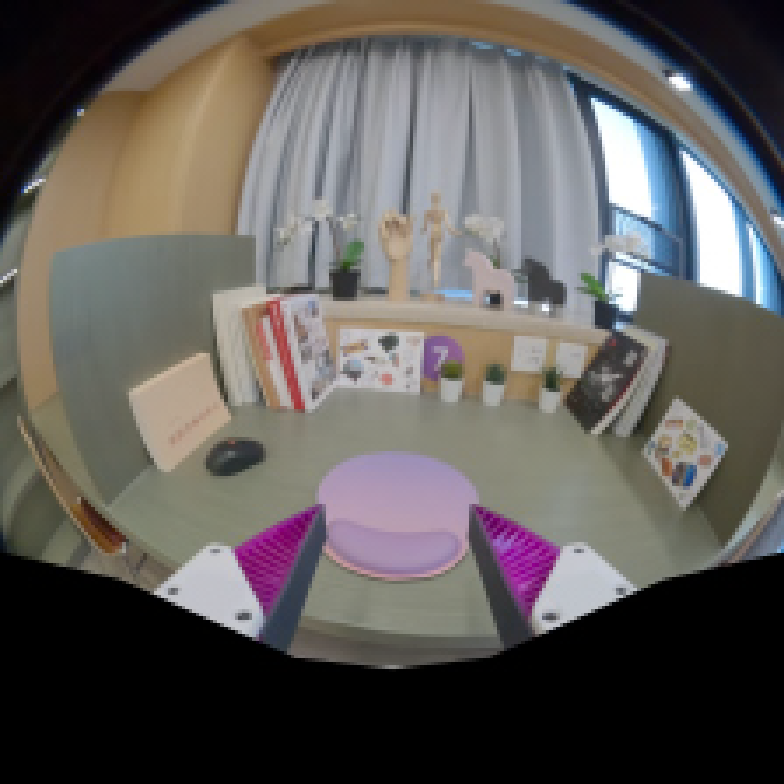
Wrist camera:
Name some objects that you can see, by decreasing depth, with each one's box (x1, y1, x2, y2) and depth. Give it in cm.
wooden mannequin figure: [424, 192, 462, 301]; 76.7 cm
sticker sheet: [336, 329, 424, 396]; 76.3 cm
white orchid plant: [466, 214, 504, 270]; 74.8 cm
pink horse figurine: [466, 252, 514, 312]; 74.2 cm
small potted plant: [441, 360, 466, 402]; 71.6 cm
wooden mannequin figure: [378, 210, 413, 301]; 70.2 cm
small potted plant: [483, 364, 508, 406]; 70.1 cm
small potted plant: [539, 368, 564, 413]; 67.7 cm
white orchid plant: [273, 200, 364, 270]; 67.7 cm
small potted plant: [578, 273, 620, 329]; 65.2 cm
book: [280, 294, 336, 413]; 63.9 cm
book: [214, 287, 266, 406]; 61.9 cm
book: [567, 332, 648, 434]; 58.5 cm
book: [612, 326, 668, 438]; 55.1 cm
book: [130, 354, 231, 472]; 46.5 cm
black computer mouse: [206, 438, 266, 476]; 43.2 cm
purple mouse pad: [318, 452, 480, 581]; 38.2 cm

